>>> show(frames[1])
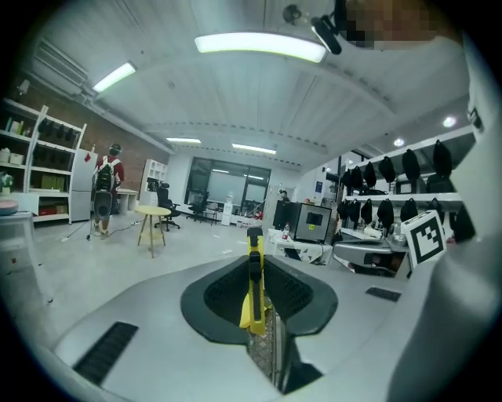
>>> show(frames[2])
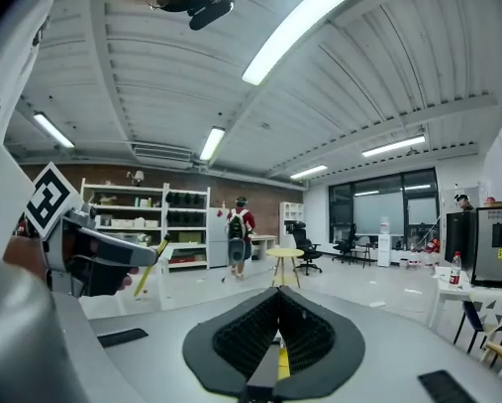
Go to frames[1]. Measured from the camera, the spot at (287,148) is 3.5 metres away.
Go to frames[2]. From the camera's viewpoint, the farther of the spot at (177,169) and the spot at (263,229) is the spot at (263,229).
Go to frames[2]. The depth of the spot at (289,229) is 5.1 metres.
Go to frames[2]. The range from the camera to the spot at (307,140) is 3.0 metres.
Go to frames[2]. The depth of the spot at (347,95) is 1.6 metres.
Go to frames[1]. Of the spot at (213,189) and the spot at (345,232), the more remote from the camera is the spot at (213,189).
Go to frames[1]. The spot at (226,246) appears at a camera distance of 2.6 metres.
